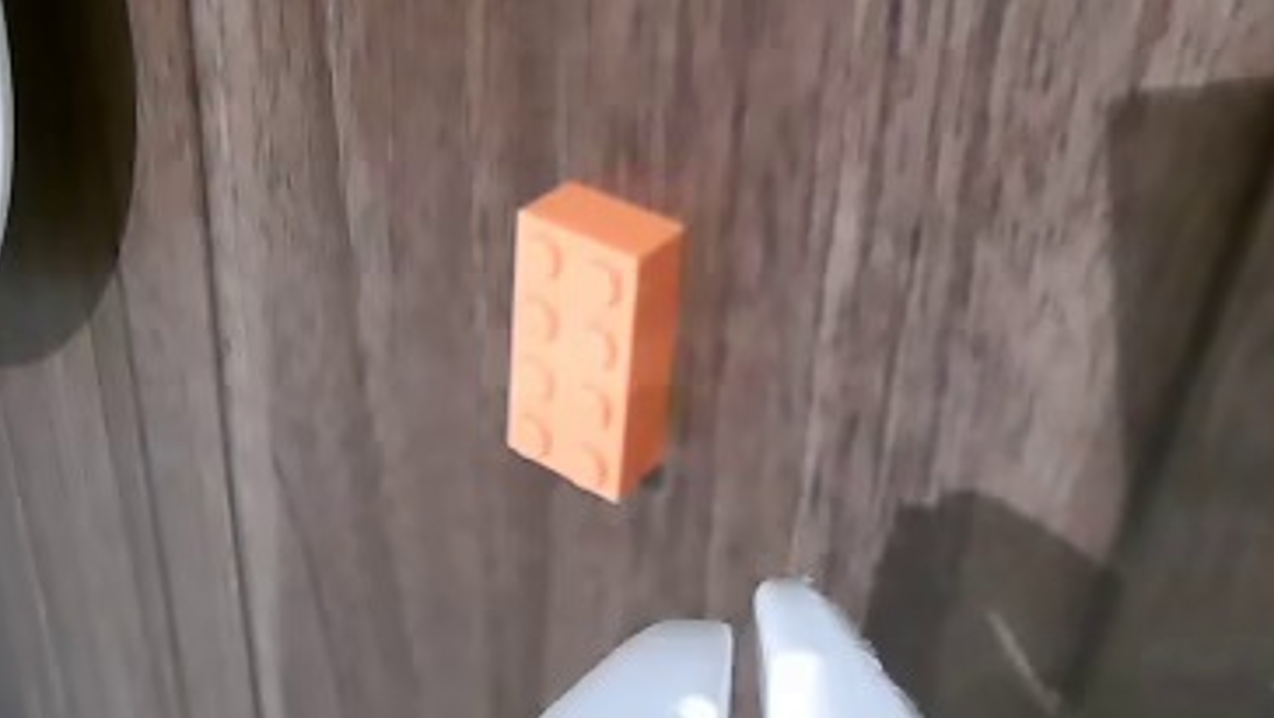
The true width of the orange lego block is 0.019 metres.
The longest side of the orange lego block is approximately 0.034 metres.
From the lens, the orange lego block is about 0.132 metres away.
